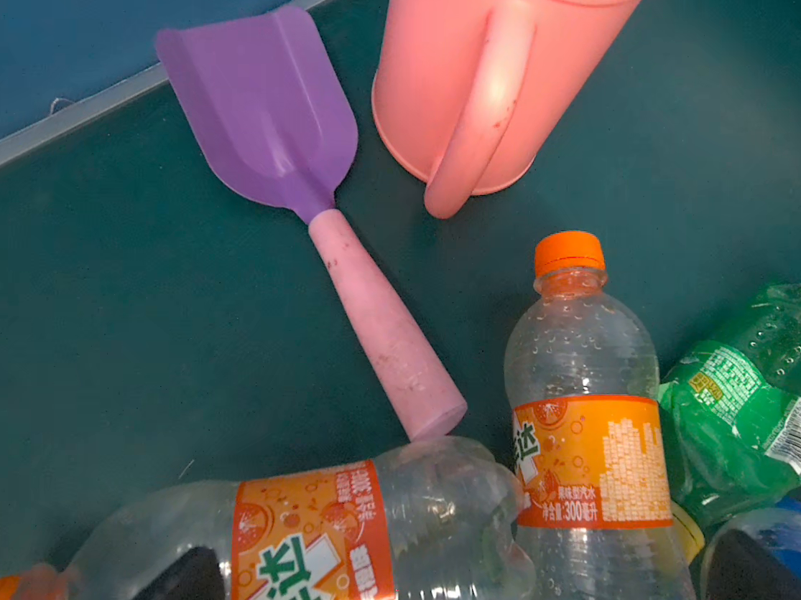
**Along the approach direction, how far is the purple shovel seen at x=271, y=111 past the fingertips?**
Roughly 7.0 inches ahead of the tips.

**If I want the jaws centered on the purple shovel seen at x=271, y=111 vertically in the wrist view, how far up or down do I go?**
You need 2.2 inches up.

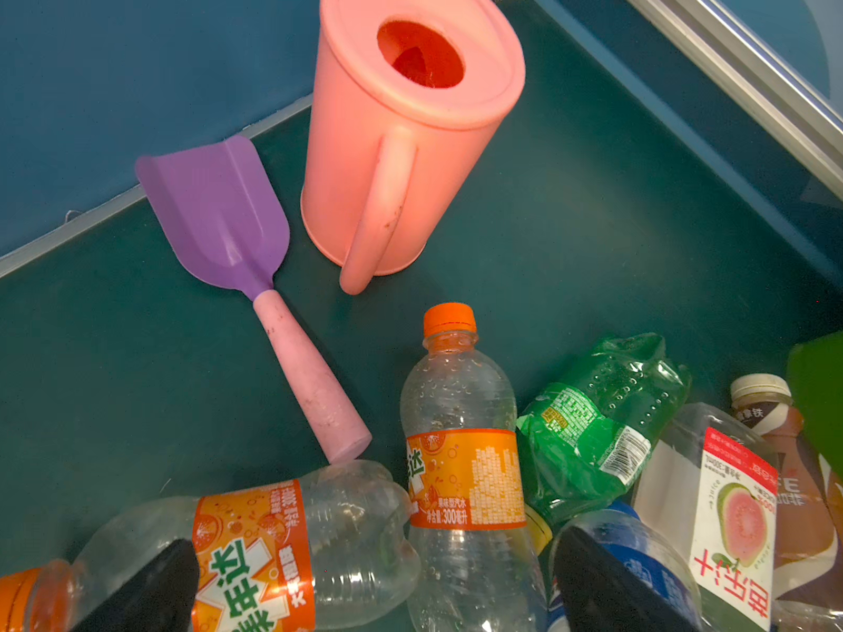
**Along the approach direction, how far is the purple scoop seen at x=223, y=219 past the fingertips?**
Roughly 6.8 inches ahead of the tips.

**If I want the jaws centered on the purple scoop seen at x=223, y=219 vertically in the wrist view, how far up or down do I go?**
You need 2.2 inches up.

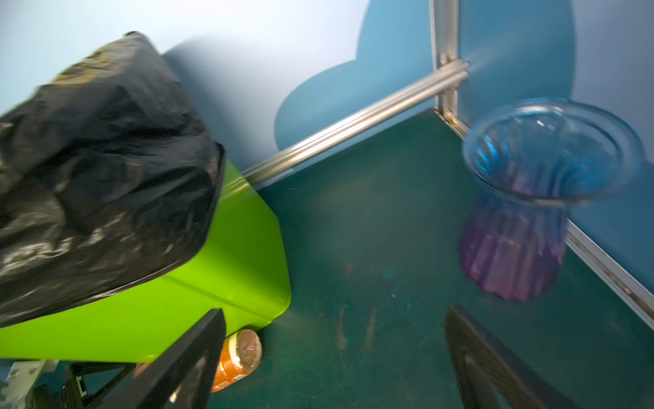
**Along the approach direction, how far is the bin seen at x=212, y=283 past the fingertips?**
Roughly 5.5 inches ahead of the tips.

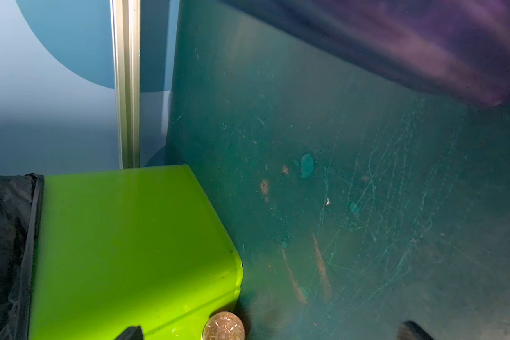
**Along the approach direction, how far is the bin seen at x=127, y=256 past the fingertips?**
Roughly 7.0 inches ahead of the tips.

